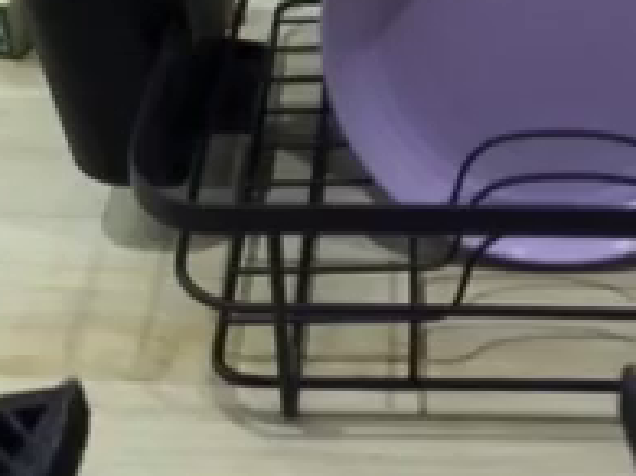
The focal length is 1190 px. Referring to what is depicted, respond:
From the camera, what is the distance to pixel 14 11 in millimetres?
577

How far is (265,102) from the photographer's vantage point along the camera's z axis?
0.52 meters

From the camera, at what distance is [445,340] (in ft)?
1.38

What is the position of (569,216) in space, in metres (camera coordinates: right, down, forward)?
(0.067, -0.006, 0.319)

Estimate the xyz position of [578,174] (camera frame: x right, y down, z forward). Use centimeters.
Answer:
(9.5, -2.3, 43.4)

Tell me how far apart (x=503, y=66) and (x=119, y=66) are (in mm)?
137

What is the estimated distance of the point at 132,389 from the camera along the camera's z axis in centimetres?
40.5

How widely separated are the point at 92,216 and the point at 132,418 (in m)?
0.12

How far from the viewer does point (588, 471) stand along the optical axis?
0.37 meters

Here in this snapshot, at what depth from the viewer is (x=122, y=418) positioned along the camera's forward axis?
0.39 meters

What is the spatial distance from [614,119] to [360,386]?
0.451 ft

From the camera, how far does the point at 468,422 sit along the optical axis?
0.39 metres

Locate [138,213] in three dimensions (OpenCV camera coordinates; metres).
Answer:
(-0.073, -0.010, 0.486)

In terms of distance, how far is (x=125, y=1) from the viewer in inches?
15.44

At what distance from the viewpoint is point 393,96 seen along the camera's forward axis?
0.44 metres

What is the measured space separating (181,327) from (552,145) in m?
0.15
